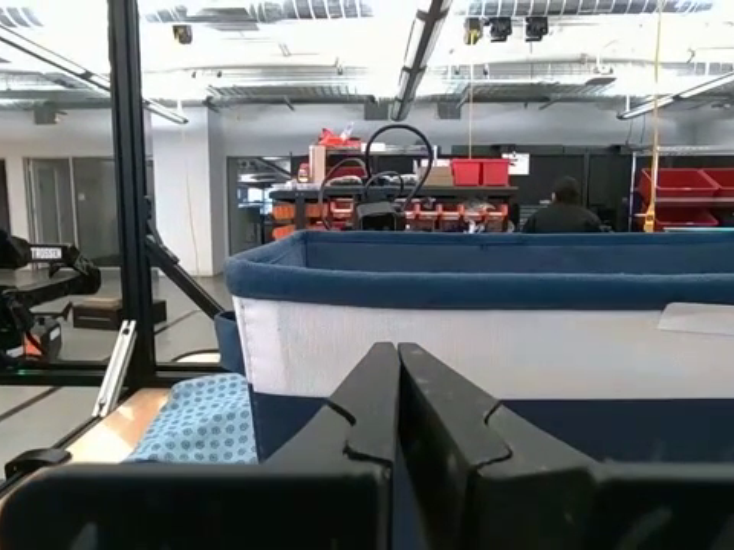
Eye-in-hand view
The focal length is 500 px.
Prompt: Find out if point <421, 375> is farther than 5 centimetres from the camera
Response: yep

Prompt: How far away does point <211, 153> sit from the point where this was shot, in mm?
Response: 5021 millimetres

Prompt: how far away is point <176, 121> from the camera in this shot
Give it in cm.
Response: 496.0 centimetres

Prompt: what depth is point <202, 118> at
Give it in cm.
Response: 498.1 centimetres

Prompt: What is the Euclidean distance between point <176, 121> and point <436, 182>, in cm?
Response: 373.8 centimetres

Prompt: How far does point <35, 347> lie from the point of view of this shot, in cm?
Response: 79.3 centimetres

